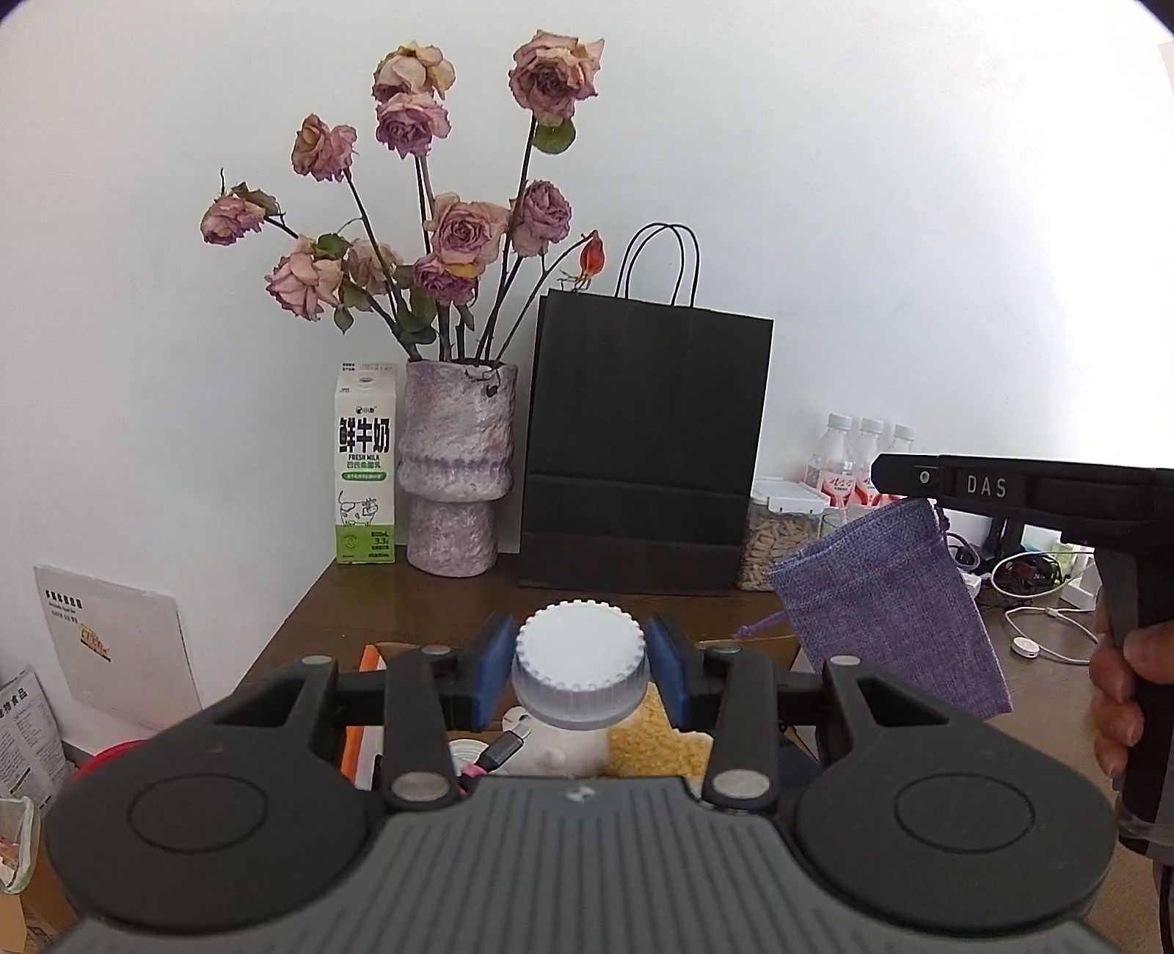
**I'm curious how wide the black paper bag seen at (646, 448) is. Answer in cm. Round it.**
I'd estimate 25 cm.

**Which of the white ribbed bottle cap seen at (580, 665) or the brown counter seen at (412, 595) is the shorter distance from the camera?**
Should be the white ribbed bottle cap.

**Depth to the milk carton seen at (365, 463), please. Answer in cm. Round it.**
Around 58 cm.

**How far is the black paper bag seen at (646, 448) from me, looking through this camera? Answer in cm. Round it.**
I'd say 59 cm.

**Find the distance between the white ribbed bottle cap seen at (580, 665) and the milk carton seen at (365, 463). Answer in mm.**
I get 515 mm.

